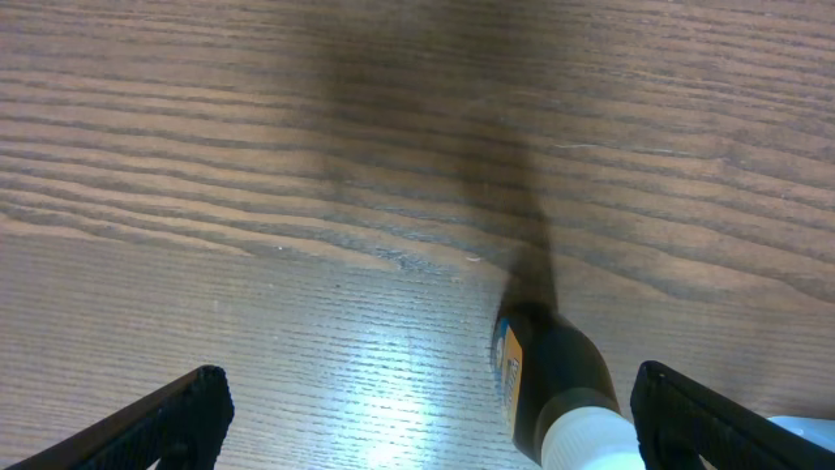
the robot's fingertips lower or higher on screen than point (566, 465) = higher
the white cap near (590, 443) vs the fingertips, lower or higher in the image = lower
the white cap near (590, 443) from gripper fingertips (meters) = 0.050
